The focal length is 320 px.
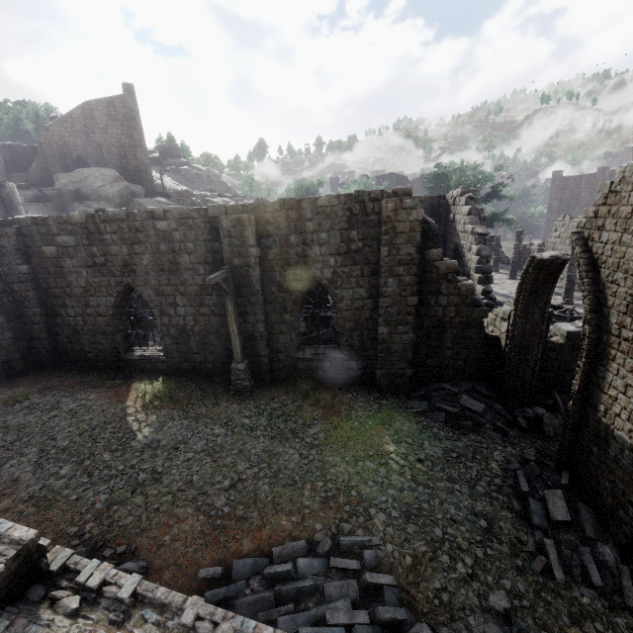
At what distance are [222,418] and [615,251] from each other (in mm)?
11221

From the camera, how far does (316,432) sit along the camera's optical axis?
32.7 feet

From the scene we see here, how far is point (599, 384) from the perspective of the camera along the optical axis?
22.9ft

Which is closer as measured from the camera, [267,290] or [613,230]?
[613,230]

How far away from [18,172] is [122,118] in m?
14.5

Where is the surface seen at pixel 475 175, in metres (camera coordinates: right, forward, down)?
(18.50, 36.88, -16.42)

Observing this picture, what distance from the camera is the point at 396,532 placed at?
7027 millimetres

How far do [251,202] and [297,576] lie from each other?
11.0 m

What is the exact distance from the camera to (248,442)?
952 cm

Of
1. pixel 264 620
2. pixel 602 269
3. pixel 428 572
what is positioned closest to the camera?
pixel 264 620

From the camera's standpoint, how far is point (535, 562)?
252 inches

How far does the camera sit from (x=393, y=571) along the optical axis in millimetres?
6371

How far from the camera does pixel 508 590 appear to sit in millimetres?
6051

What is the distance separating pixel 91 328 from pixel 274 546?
38.7ft

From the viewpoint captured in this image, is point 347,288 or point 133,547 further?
point 347,288

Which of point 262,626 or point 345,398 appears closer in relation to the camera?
point 262,626

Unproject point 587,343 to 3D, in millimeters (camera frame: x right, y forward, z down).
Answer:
(6026, 7051, 606)

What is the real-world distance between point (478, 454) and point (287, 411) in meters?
6.03

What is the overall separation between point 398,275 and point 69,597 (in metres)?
10.3

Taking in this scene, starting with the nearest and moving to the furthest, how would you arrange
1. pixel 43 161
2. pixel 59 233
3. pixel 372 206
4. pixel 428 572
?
1. pixel 428 572
2. pixel 372 206
3. pixel 59 233
4. pixel 43 161

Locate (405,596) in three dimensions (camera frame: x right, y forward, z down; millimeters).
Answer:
(1677, 5996, 5312)

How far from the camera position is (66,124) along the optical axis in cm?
3659

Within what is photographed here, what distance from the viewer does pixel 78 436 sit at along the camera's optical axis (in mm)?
9703
